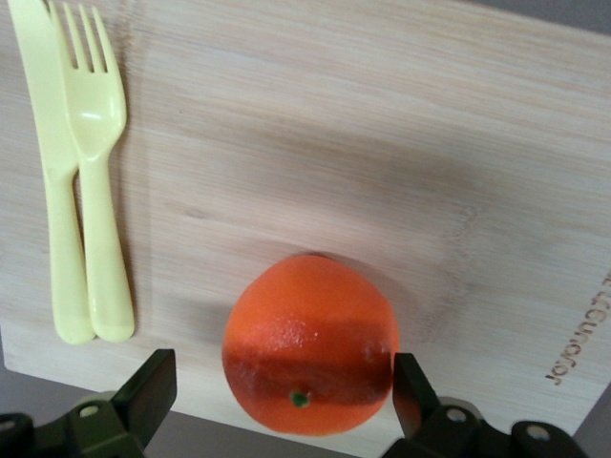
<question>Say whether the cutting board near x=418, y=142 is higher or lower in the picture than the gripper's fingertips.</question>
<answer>Higher</answer>
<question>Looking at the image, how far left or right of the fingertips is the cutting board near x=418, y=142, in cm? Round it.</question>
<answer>6 centimetres to the right</answer>
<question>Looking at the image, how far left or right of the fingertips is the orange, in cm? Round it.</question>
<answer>1 centimetre to the right</answer>
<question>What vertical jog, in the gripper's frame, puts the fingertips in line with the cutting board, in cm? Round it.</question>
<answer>10 centimetres up</answer>
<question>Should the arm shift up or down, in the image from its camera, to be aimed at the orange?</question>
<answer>Up</answer>
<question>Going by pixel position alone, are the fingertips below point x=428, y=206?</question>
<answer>Yes</answer>
